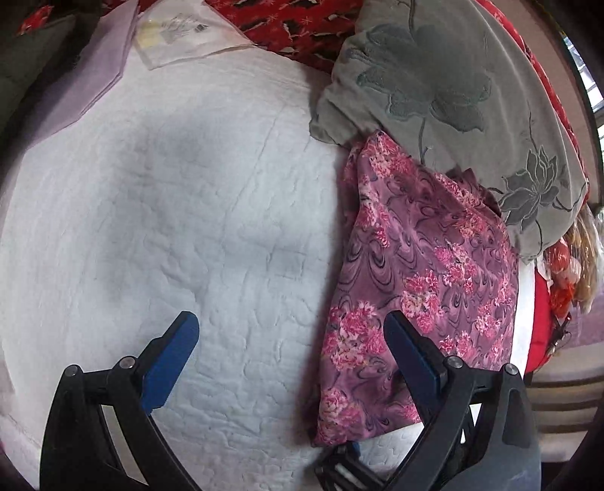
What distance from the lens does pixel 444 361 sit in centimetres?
6.5

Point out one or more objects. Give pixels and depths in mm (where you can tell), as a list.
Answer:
- white quilted bed (170, 226): 136 mm
- grey pillow (453, 94)
- pink floral garment (419, 286)

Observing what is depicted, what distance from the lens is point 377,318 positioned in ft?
0.492

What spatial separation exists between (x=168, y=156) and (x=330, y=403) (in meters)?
0.208

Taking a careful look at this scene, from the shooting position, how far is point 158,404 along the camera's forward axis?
2.34 inches

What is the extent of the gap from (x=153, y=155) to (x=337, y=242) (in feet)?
0.516

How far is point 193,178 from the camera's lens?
148 millimetres

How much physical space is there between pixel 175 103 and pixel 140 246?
0.420 feet

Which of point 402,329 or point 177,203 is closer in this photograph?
point 402,329

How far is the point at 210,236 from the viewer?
0.475 ft

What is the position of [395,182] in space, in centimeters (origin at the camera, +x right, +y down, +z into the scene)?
(8.5, -5.7, 18.1)

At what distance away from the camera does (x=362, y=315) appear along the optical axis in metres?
0.149

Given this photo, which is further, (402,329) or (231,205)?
(231,205)

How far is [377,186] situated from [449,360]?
14.2cm

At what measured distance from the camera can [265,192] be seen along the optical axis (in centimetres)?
16.5

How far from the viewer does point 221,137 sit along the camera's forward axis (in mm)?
161

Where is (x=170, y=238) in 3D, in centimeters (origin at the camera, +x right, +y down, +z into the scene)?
(-8.2, -0.7, 13.5)
